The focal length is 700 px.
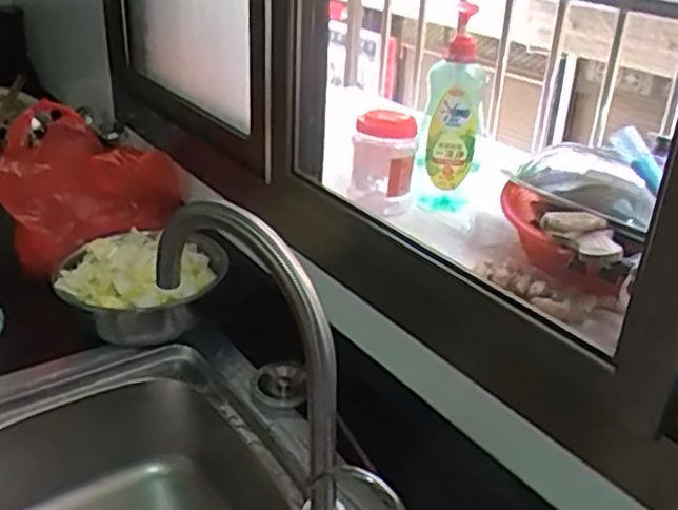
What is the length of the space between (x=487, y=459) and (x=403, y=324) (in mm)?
160

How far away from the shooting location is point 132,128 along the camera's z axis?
1.210 m

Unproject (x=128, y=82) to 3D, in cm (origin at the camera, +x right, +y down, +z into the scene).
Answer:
(-35.2, -28.8, 117.4)

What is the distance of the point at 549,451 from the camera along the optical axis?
2.008ft

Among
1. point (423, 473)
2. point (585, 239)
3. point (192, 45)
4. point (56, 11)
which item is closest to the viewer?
point (585, 239)

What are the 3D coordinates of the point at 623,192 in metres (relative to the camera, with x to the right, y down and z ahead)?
(0.314, -0.069, 0.773)

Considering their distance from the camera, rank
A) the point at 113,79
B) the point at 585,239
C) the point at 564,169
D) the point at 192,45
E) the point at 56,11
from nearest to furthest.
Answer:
the point at 585,239 → the point at 564,169 → the point at 192,45 → the point at 113,79 → the point at 56,11

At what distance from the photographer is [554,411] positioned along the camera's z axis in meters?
0.591

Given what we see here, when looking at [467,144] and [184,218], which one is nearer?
[184,218]

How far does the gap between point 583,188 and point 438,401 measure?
307 millimetres

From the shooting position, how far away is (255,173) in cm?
92.0

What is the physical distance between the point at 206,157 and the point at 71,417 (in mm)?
402

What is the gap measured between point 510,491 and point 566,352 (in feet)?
0.617

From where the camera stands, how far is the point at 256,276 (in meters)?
0.991

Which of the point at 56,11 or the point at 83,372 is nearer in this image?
the point at 83,372

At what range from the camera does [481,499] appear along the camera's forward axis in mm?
701

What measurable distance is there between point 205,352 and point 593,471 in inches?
21.72

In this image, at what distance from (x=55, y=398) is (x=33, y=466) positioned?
0.278ft

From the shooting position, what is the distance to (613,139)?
2.319 feet

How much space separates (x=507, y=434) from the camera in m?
0.654

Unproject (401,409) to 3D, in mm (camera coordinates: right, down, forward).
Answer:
(70, 171, 779)

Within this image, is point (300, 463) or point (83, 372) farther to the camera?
point (83, 372)

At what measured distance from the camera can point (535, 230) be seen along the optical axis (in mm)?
790
